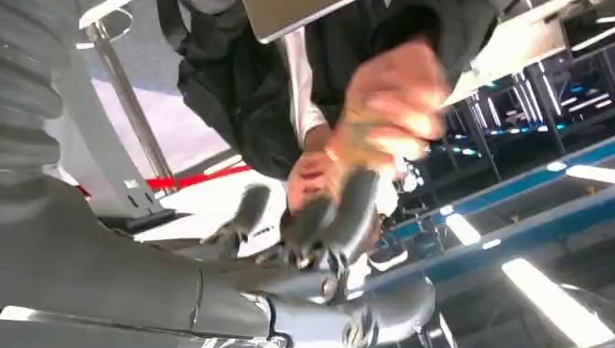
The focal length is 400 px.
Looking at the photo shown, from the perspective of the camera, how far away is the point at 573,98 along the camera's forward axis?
17.146 ft

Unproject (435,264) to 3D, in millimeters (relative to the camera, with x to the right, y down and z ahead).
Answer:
(1269, 899, 3854)

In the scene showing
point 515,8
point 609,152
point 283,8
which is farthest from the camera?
point 609,152

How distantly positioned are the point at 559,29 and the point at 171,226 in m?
2.749

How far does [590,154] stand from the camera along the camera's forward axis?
196.85 inches

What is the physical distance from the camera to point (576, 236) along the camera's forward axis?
3546 millimetres

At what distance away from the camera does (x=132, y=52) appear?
2.536 m

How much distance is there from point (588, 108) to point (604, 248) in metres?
2.786

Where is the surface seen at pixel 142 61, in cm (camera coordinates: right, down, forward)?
(-107.5, -73.8, 268.0)

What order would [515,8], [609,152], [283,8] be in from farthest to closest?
[609,152]
[515,8]
[283,8]

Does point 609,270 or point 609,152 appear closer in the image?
point 609,270

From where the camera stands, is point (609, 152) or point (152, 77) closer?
point (152, 77)

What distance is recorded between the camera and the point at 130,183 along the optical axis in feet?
4.554

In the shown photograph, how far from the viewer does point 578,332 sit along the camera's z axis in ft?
7.245

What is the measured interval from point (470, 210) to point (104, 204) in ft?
15.673

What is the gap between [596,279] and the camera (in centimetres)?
304.1

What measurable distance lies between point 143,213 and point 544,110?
5.582 meters

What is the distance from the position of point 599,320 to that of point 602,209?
169.7 centimetres

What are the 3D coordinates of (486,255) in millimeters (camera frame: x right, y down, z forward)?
(1735, 792, 3746)

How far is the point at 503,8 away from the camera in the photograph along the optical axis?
2364 mm

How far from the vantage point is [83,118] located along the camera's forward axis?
136.7 centimetres

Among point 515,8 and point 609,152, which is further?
point 609,152

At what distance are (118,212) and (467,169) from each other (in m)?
5.239
